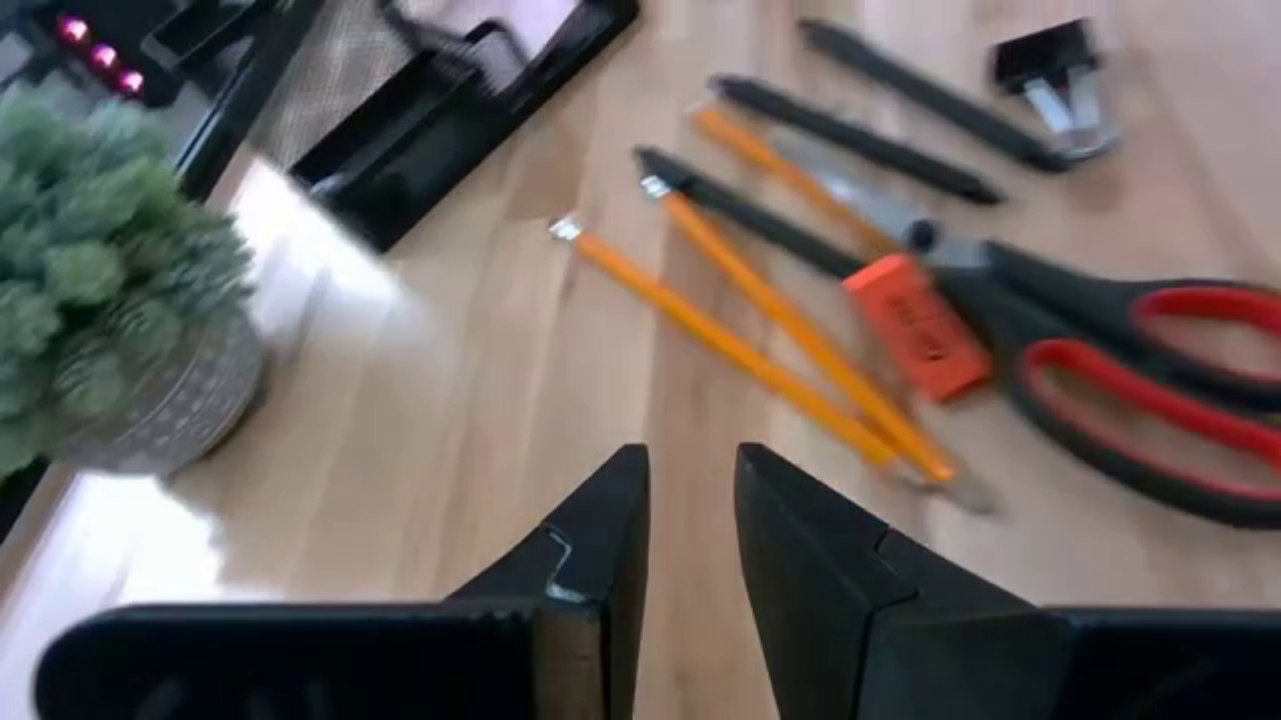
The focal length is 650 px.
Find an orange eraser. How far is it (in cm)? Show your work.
Location: (935, 349)
Endpoints: (872, 265), (966, 389)
Span in the image = √((966 - 872)² + (389 - 265)²) = 156 px
Physical span ≈ 4.9 cm
Depth = focal length × physical span / span in the image = 650 × 4.9 / 156 = 20.4 cm
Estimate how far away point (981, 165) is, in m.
0.238
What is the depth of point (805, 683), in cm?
7.4
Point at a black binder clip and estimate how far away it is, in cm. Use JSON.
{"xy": [1047, 63], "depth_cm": 24.1}
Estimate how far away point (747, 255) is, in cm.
25.1
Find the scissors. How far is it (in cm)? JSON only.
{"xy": [1061, 319], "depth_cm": 18.5}
